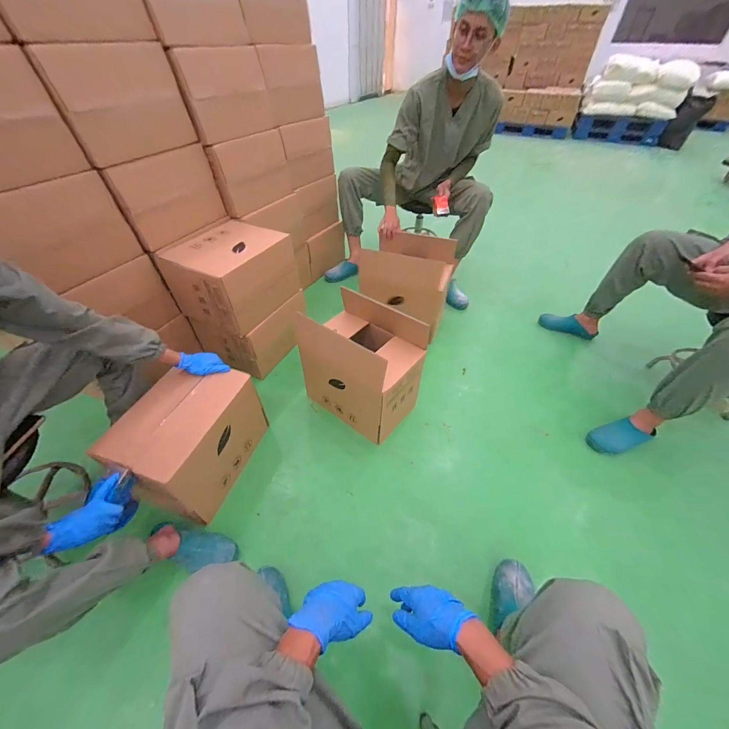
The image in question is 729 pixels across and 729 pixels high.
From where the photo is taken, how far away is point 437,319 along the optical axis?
4.753ft

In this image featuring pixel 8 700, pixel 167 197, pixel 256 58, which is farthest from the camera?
pixel 256 58

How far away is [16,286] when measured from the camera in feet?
2.13

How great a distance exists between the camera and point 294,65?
1307 mm

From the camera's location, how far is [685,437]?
1.21 m

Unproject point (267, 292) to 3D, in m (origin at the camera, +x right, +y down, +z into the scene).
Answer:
(-0.373, -0.280, 1.193)

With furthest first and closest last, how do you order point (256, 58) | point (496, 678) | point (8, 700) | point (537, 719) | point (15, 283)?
point (256, 58) → point (8, 700) → point (15, 283) → point (496, 678) → point (537, 719)

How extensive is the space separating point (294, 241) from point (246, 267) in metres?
0.64

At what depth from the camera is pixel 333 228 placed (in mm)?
1835

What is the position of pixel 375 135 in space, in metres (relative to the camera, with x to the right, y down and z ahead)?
(0.074, -1.554, 2.097)

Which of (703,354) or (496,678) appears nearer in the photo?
(496,678)

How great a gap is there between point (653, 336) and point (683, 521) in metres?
0.79

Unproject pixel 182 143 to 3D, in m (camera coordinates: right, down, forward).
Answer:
(-0.630, -0.765, 1.066)

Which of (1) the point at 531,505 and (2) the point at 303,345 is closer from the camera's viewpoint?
(2) the point at 303,345

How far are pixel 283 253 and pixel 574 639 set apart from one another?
49.35 inches

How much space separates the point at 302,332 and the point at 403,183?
1184 millimetres

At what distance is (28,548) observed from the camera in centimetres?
57.7

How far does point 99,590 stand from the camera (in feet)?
2.05

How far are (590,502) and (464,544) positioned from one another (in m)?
0.55

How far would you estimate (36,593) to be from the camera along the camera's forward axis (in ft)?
1.77

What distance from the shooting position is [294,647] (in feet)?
1.28

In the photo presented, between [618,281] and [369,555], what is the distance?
1456 millimetres

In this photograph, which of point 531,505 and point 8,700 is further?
point 531,505
